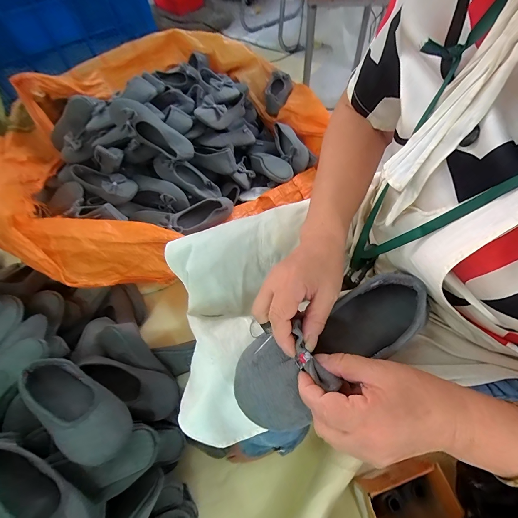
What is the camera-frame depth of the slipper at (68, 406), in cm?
48.7
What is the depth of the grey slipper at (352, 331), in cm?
29.0
